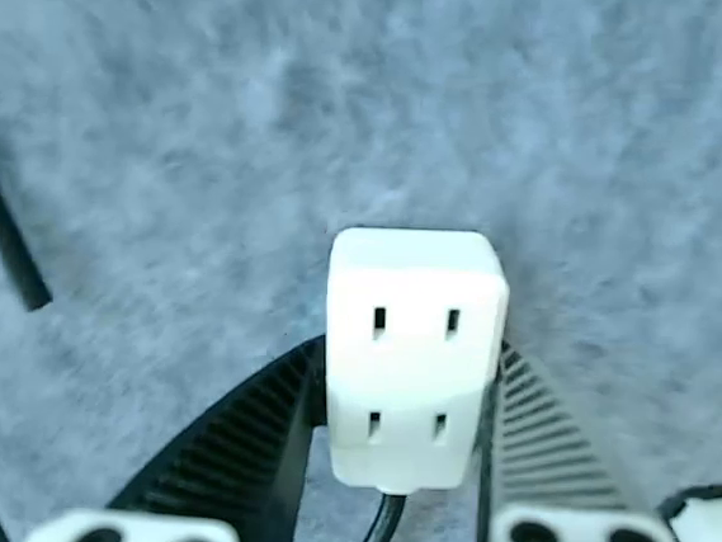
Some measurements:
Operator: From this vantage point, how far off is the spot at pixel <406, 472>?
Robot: 12.2 centimeters
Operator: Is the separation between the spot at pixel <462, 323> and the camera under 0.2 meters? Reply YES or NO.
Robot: YES
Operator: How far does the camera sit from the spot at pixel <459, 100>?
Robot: 11.0 centimeters
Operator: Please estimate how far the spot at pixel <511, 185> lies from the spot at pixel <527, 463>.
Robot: 5.5 centimeters
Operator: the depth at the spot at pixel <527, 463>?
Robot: 9.2 centimeters
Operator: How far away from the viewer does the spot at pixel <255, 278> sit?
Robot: 12.8 centimeters
